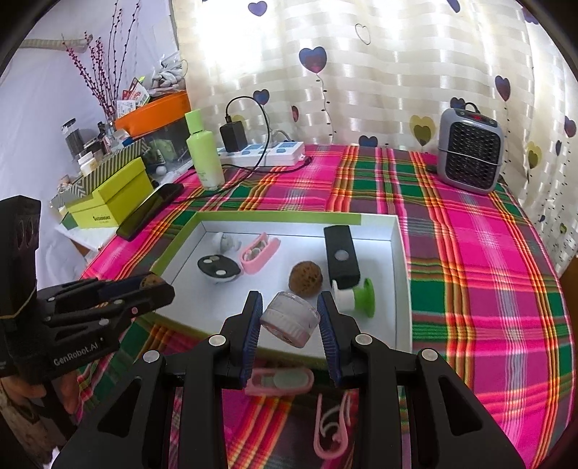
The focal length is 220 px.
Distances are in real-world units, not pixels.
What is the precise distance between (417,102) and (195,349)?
55.6 cm

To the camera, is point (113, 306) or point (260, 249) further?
point (260, 249)

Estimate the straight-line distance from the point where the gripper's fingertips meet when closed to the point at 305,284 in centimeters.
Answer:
5.6

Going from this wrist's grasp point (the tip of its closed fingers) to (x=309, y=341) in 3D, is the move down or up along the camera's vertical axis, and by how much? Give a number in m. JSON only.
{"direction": "down", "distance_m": 0.043}

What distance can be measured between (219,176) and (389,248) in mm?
315

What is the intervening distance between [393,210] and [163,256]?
28.5 cm

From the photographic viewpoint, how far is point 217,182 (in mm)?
390

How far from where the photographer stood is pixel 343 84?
38.3cm

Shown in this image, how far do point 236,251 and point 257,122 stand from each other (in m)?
0.443

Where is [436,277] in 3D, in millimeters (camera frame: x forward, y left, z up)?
(182, -147, -35)

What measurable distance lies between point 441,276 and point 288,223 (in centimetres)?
17.4

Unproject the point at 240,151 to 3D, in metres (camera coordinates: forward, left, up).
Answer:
(0.460, 0.104, 0.202)

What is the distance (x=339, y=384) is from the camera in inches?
2.58

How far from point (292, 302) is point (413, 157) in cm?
43.3

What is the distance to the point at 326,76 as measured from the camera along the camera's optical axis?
1.245 ft

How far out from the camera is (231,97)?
500 mm

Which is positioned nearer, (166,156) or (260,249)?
(260,249)

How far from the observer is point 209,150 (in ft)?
1.147

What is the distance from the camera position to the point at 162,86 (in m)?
0.395

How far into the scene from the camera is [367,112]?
0.412 metres

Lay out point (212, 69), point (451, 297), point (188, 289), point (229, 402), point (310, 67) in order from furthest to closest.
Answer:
point (212, 69) → point (310, 67) → point (188, 289) → point (451, 297) → point (229, 402)

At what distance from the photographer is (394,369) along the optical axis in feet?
0.195

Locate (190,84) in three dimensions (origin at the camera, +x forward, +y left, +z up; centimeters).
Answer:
(44.0, 25.5, 41.8)

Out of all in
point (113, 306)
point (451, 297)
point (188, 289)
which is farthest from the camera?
point (188, 289)

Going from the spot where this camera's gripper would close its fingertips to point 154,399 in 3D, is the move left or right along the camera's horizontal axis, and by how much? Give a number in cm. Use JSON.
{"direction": "left", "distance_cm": 4.2}

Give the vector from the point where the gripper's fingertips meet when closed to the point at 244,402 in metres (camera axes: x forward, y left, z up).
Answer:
(0.005, 0.033, -0.084)

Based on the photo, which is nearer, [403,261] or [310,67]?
[403,261]
